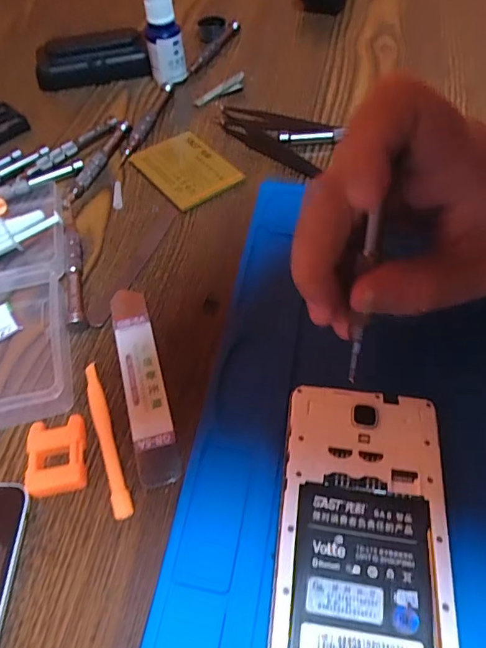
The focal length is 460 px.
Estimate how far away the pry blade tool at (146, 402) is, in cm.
24.7
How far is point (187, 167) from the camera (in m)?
0.34
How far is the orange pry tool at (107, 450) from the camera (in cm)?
22.8
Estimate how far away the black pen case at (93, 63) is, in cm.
41.1
